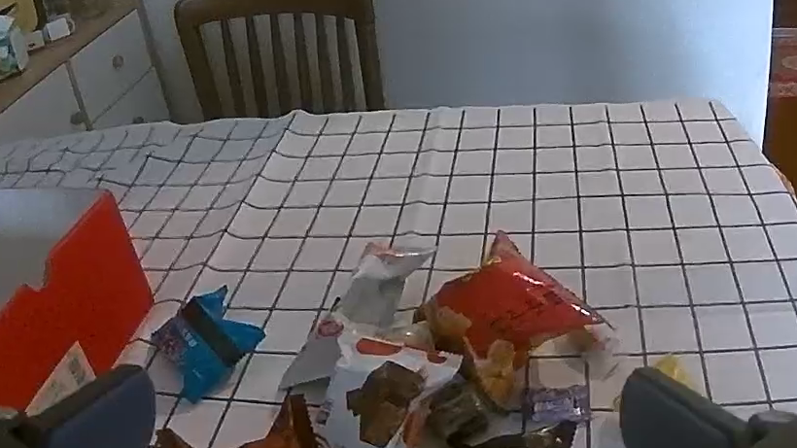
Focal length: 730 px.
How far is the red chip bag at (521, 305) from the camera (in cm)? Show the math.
Real span ≈ 6.4 cm
Edges: (474, 352), (551, 277)
Span in the image = √((551 − 474)² + (352 − 277)²) = 107 px
Distance from the camera = focal length × real span / span in the image = 730 × 6.4 / 107 = 43.7 cm
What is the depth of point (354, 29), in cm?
128.6
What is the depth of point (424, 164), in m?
0.69
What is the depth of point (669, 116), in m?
0.70
